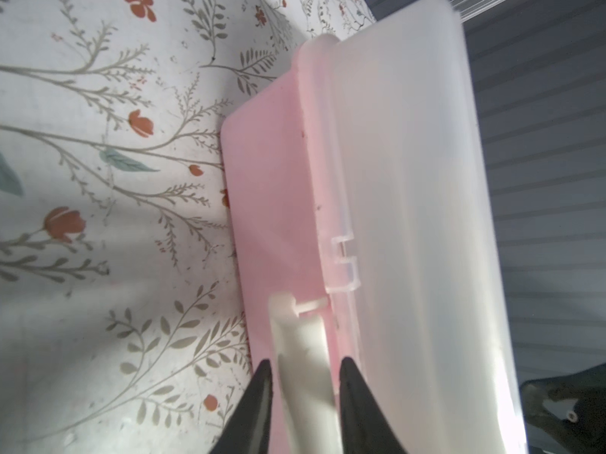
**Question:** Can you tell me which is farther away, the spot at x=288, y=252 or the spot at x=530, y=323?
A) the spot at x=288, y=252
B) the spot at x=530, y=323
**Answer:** B)

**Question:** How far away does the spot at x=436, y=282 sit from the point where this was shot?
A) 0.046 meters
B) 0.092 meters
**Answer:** B)

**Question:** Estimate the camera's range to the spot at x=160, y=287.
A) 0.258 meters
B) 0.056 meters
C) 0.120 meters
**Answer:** C)

